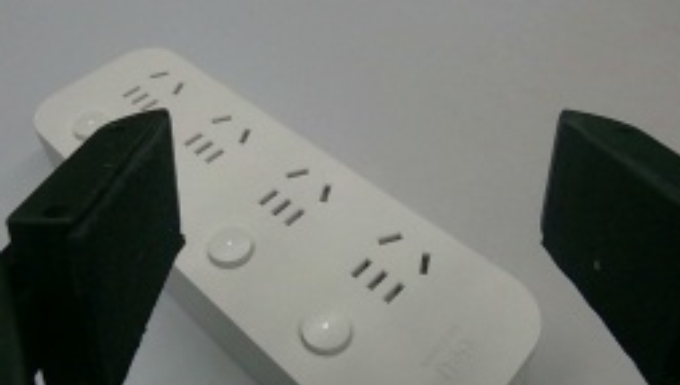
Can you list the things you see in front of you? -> I see a white power strip on a pale surface and two black gripper fingers.
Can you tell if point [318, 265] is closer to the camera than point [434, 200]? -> yes
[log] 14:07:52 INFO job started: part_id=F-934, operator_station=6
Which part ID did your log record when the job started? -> The log recorded part ID F-934.
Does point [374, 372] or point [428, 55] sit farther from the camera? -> point [428, 55]
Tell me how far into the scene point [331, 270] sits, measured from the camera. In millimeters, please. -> roughly 178mm
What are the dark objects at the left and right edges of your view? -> Your gripper's fingers
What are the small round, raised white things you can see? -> They are buttons on the power strip.
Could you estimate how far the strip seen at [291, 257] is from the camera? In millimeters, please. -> roughly 181mm
